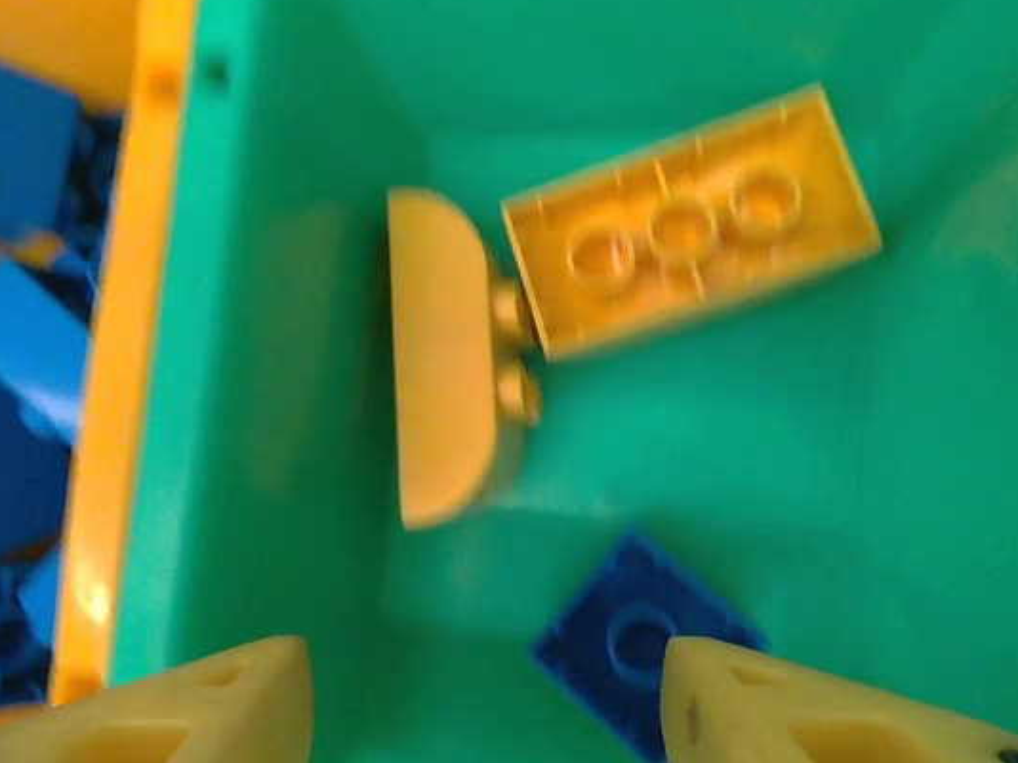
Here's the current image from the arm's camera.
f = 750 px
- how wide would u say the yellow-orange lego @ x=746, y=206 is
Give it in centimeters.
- Approximately 3.2 centimeters
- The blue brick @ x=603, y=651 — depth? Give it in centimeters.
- Approximately 14.3 centimeters
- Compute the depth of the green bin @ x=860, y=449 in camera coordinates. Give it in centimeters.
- Approximately 14.9 centimeters
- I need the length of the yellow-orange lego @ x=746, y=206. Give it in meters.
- Approximately 0.061 meters
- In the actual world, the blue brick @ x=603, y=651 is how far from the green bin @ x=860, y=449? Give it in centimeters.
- Approximately 6.5 centimeters
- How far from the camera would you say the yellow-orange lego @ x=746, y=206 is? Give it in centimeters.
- Approximately 13.6 centimeters
